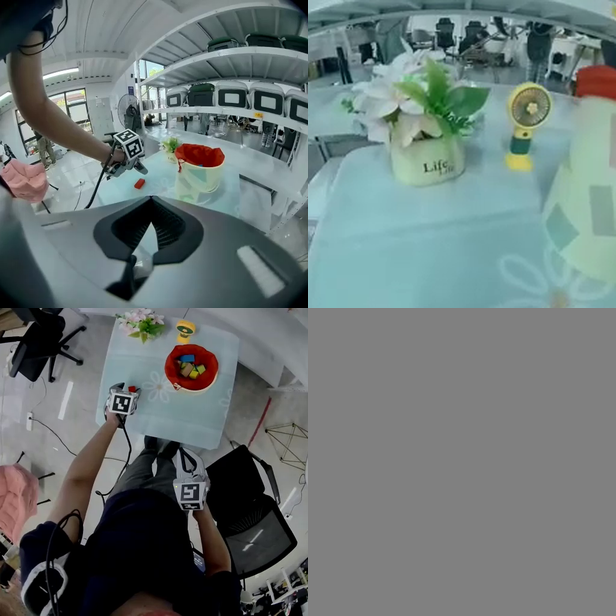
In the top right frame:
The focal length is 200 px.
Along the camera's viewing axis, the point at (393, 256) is 21.3cm out.
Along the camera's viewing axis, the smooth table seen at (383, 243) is 23.0cm out.
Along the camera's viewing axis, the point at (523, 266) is 20.2cm out.
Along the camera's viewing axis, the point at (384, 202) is 29.7cm out.
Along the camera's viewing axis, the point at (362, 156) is 41.6cm out.
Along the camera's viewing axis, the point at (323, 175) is 123.1cm out.
